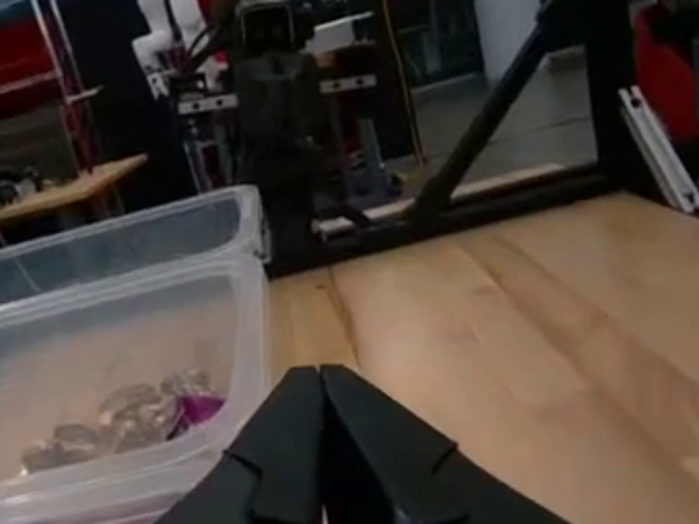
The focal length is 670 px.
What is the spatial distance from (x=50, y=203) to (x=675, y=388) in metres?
2.33

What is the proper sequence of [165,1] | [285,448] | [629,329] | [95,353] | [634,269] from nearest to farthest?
[285,448]
[95,353]
[629,329]
[634,269]
[165,1]

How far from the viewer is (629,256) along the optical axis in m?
0.61

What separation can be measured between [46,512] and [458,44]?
4.50 metres

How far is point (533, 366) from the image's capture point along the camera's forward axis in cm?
46.7

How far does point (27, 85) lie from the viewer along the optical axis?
10.566 feet

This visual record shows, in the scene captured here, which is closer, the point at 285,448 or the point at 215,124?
the point at 285,448

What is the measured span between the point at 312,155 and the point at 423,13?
12.763ft

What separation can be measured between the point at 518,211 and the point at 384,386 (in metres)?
0.37

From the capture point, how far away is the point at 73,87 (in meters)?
3.40

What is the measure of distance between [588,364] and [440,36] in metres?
4.17

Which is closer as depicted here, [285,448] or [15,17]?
[285,448]

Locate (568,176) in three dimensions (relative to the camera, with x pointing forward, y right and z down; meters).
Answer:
(0.812, 0.245, -0.097)

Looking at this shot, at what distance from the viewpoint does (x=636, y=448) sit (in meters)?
0.37

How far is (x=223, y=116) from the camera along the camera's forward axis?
580 millimetres

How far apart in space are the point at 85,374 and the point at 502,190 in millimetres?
554

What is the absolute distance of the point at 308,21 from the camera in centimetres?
59.9

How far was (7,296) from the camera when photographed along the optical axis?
51.8 cm

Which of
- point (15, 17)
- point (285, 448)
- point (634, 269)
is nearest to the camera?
point (285, 448)

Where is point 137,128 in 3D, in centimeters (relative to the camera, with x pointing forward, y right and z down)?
(363.1, -119.2, -74.7)

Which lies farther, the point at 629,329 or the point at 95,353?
the point at 629,329

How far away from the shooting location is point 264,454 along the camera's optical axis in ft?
0.24

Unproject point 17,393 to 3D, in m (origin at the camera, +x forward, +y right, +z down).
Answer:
(0.388, -0.206, 0.081)
